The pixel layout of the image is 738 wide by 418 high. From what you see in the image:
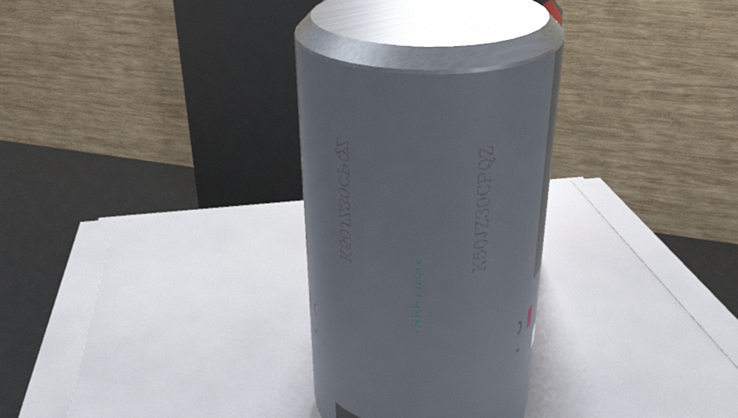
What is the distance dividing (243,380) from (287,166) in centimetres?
215.0

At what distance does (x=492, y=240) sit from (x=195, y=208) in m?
3.02

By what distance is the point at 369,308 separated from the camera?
20.3 centimetres

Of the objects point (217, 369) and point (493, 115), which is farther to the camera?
point (217, 369)

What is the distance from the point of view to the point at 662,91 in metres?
2.69

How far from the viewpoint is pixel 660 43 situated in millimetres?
2625

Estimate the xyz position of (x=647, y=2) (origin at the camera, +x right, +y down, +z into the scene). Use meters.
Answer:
(0.891, -0.662, 2.582)

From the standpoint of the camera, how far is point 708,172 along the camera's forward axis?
2.76 m

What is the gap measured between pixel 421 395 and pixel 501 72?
88 millimetres

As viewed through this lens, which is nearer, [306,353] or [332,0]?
[332,0]

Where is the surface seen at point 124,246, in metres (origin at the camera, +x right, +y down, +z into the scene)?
(-0.103, 0.016, 0.341)

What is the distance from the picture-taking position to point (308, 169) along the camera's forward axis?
203mm

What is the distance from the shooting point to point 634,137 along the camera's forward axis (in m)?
2.79

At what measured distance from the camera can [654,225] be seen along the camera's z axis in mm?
2912

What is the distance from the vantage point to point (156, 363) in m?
0.27

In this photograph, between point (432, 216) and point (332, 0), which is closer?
point (432, 216)

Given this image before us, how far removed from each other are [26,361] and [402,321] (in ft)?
7.75

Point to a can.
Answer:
[426,201]
